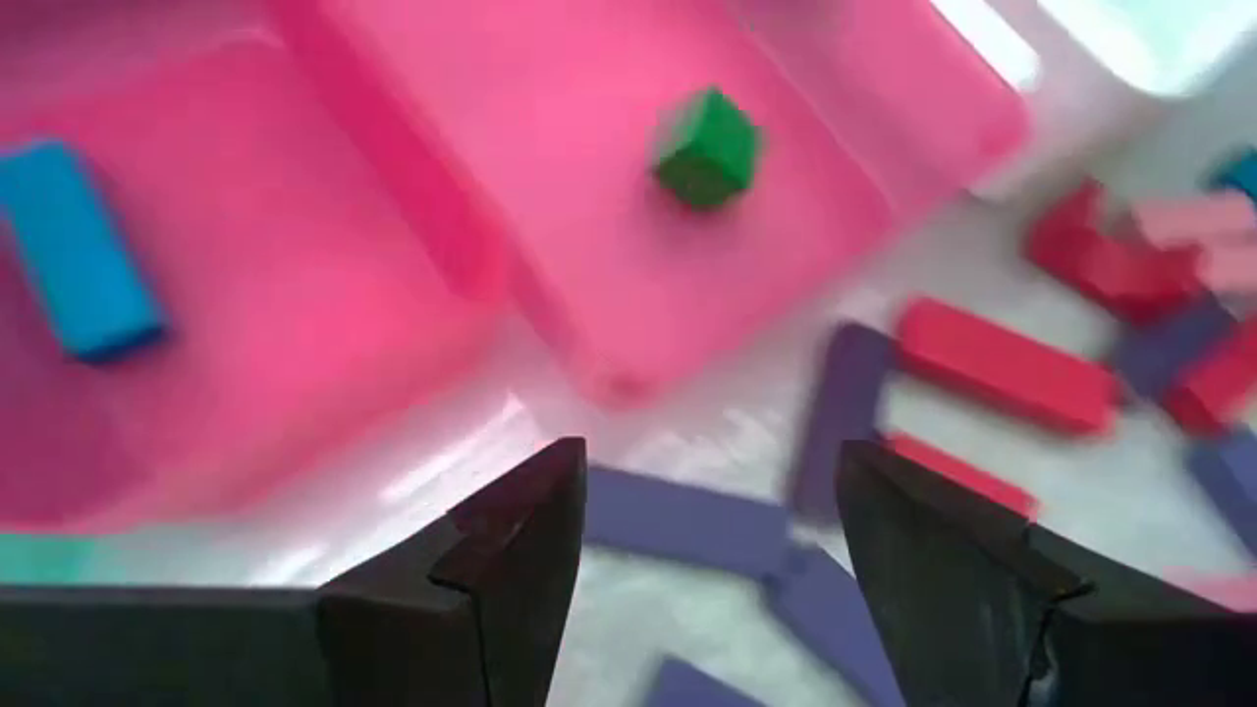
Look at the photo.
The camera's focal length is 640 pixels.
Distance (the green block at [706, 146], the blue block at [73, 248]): 8 inches
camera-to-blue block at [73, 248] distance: 8 inches
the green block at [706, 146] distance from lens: 9 inches
